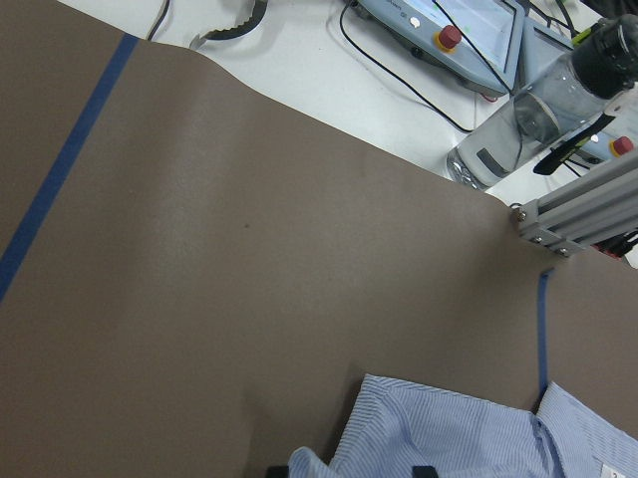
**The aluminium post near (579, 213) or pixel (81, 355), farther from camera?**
the aluminium post near (579, 213)

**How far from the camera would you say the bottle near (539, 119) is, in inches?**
roughly 18.9 inches

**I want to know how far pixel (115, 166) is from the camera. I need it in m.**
roughly 0.297 meters

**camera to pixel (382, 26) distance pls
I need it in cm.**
roughly 63.7 centimeters

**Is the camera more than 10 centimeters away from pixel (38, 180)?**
yes

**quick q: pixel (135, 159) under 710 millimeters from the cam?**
yes

